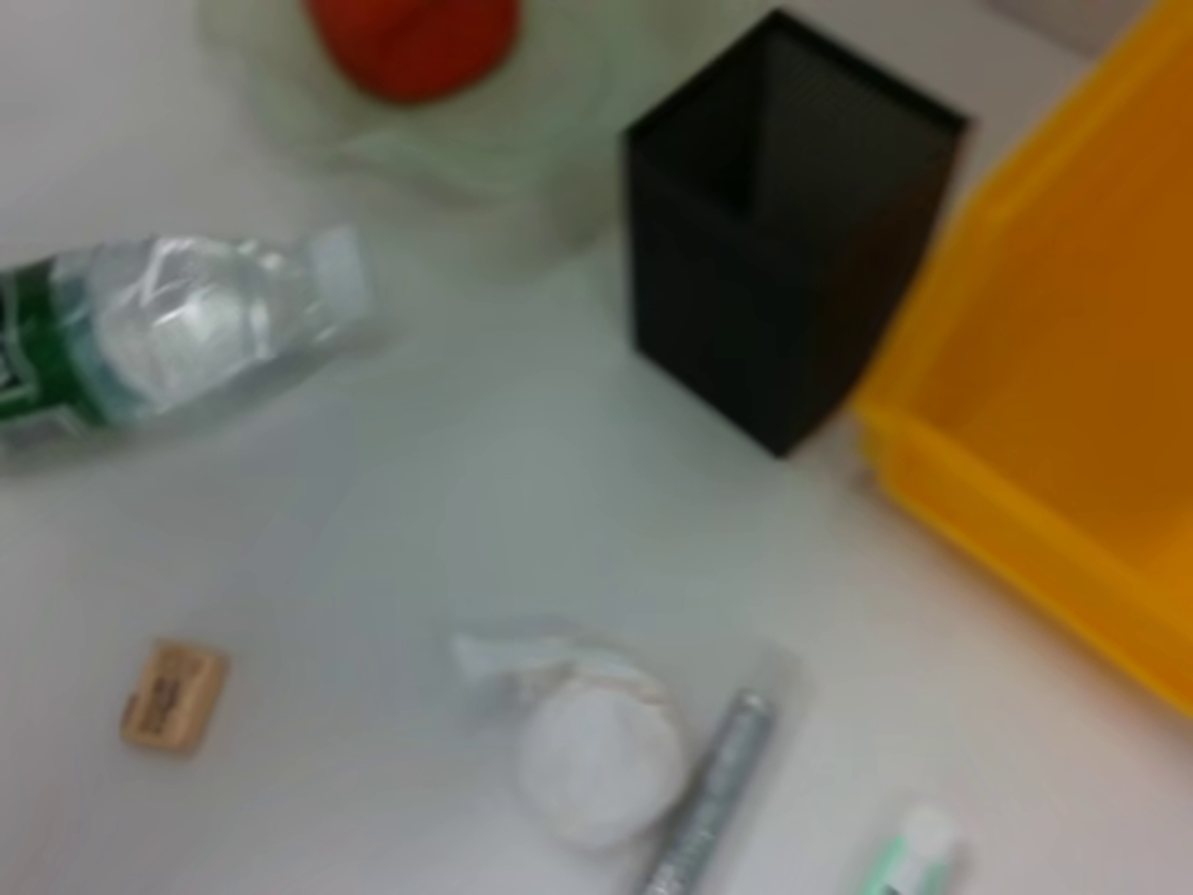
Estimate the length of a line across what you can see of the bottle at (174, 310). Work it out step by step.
True span ~ 5.5 cm
Edges: (161, 237), (192, 402)
Span in the image = sqrt((192 - 161)**2 + (402 - 237)**2) = 168 px
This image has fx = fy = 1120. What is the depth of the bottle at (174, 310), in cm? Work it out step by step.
Distance from the camera = focal length * true span / span in the image = 1120 * 5.5 / 168 = 36.7 cm
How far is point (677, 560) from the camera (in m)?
0.38
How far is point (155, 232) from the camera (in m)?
0.46
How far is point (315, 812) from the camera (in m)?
0.34
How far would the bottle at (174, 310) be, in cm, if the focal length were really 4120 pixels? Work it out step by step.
Distance from the camera = focal length * true span / span in the image = 4120 * 5.5 / 168 = 134.9 cm
